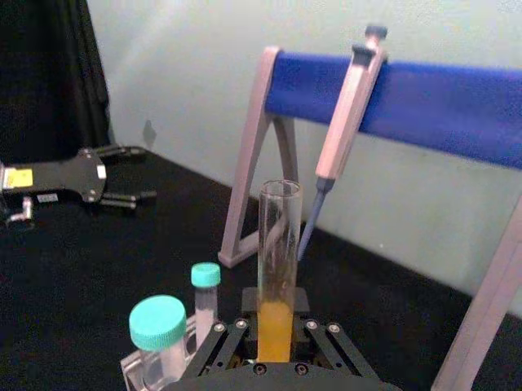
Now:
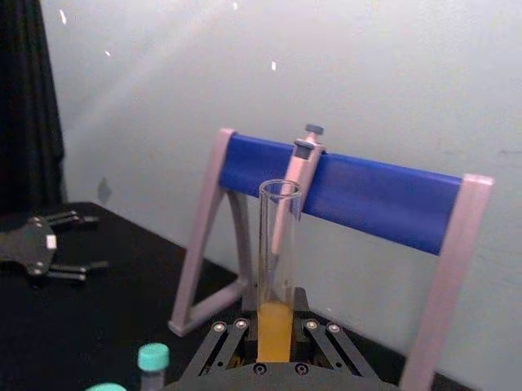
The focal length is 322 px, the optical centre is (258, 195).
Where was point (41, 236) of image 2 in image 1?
[92, 166]
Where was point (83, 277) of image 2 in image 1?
[134, 205]
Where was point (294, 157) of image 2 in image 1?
[351, 68]
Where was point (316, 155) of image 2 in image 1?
[377, 64]
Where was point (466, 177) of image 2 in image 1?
out of view
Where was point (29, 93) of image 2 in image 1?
[70, 36]
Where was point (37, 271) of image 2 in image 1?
[91, 199]
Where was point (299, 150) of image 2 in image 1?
[358, 58]
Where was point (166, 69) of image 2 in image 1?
out of view
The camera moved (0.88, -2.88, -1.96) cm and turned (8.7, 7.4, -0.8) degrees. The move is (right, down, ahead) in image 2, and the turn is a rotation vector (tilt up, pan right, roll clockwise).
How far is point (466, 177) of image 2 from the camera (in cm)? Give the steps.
In image 1: out of view, so can't triangulate
Depth by eye ≈ 25.8 cm
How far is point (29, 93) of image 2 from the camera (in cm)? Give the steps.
In image 1: (70, 36)
Lens distortion: small
With the camera's turn undone = (70, 36) rotated by (-8.7, -7.4, 0.8) degrees = (26, 79)
Shift in y = 79 - 93 = -14 px
Pixels from centre = 79 - 195 = -116 px
Depth = (focal length * move down - pixels from centre * move ahead) / shift = (322 * (-2.88) - (-116) * (-1.96)) / (-14) = (-927.36 - 227.36) / (-14) = -1154.72 / (-14) = 82.5 cm
